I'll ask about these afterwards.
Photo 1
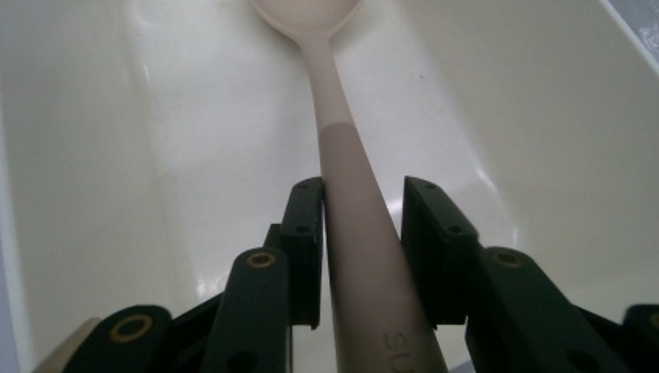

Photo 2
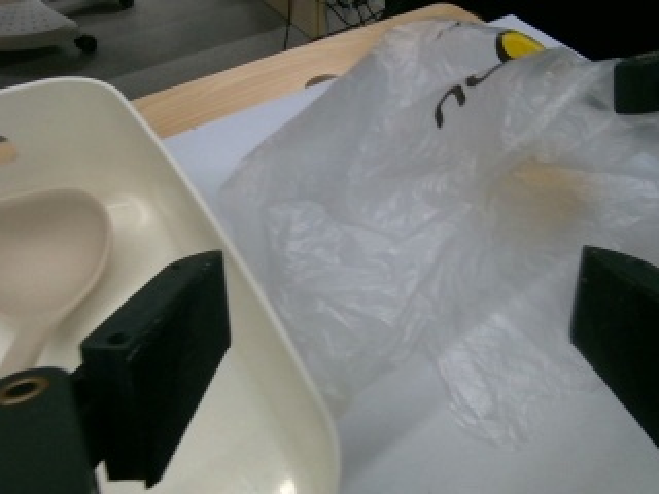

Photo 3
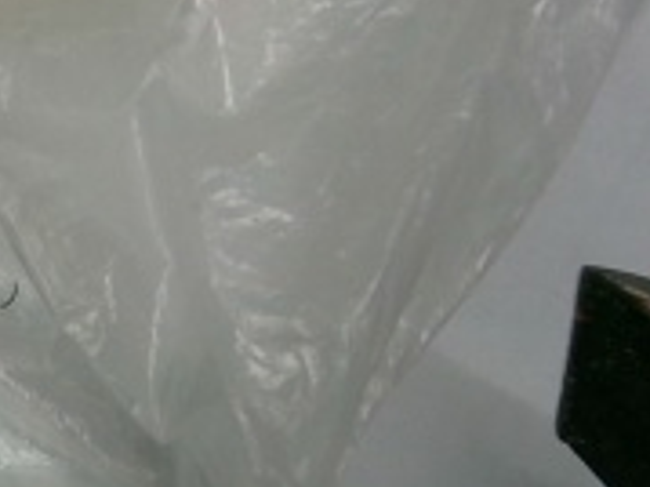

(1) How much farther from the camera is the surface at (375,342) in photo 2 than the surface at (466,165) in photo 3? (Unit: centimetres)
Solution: 12.0 cm
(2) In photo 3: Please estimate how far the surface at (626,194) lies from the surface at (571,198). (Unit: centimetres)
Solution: 0.9 cm
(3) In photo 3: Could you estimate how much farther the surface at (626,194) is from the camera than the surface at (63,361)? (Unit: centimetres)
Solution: 2.1 cm
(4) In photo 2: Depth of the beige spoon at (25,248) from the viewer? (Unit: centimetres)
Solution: 27.1 cm
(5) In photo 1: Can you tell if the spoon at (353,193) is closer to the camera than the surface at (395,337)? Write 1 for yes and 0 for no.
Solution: 0
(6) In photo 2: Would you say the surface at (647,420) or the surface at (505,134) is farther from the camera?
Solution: the surface at (505,134)
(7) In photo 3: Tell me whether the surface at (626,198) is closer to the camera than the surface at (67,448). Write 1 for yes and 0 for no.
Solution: 0
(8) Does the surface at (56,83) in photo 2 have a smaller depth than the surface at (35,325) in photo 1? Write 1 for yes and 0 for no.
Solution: 0
